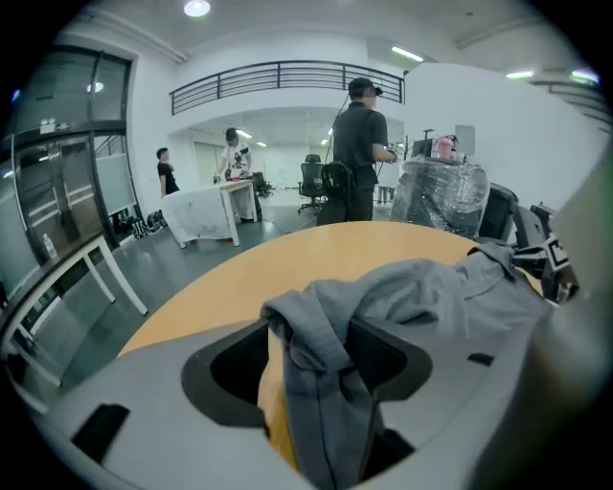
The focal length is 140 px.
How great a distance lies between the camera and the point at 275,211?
3.175m

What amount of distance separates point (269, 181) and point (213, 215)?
6.249 meters

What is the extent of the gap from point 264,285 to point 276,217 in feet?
8.961

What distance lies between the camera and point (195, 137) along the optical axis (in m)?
3.460

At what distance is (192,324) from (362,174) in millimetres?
1083

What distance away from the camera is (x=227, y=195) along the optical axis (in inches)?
57.68

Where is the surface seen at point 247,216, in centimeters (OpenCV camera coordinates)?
(-114.8, -56.1, 254.2)

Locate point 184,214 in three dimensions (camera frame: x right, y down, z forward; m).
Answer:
(-1.601, -0.412, 1.496)

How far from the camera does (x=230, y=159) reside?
199.5 cm

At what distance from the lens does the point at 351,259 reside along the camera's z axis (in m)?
0.263

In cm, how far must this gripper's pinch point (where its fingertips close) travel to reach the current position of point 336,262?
15.2

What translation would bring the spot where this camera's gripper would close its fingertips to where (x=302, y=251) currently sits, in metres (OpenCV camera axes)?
(-0.022, -0.045, 0.174)

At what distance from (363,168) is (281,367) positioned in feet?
3.512

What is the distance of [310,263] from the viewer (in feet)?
0.823

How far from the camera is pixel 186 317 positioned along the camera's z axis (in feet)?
0.460

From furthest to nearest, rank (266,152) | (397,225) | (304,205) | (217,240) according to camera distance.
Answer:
(266,152) → (304,205) → (217,240) → (397,225)

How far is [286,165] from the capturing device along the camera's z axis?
6.575m

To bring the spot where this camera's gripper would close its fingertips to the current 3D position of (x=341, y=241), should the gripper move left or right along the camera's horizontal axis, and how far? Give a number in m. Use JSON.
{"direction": "right", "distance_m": 0.064}

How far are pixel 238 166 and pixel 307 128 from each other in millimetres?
3602

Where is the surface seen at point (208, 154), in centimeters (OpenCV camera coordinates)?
(-402.0, -368.7, 449.5)

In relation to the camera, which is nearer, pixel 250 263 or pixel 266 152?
pixel 250 263

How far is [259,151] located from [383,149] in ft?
23.913

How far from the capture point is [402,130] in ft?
9.964

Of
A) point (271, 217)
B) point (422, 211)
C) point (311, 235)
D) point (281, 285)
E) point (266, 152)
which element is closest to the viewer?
point (281, 285)

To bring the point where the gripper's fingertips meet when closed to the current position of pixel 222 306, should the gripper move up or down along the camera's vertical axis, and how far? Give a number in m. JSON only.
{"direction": "down", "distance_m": 0.025}

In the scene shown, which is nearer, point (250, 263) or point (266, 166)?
point (250, 263)

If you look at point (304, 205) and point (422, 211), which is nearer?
point (422, 211)
